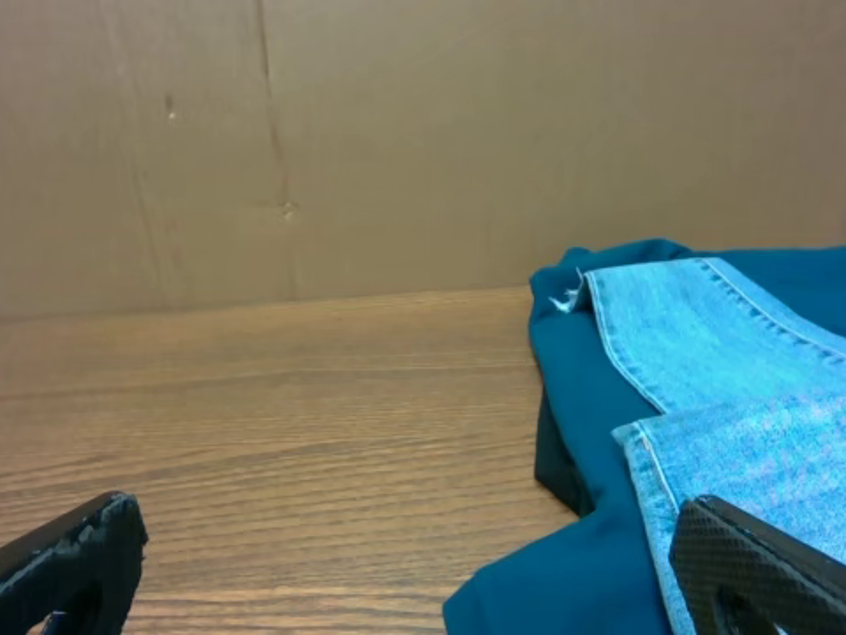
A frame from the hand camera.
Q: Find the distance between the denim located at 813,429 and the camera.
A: 0.28 metres
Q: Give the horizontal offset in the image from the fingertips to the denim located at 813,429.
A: Right by 0.20 metres
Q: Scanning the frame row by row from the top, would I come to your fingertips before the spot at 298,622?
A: Yes
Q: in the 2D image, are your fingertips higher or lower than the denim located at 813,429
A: Lower
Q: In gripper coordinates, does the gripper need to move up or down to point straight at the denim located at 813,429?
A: Down
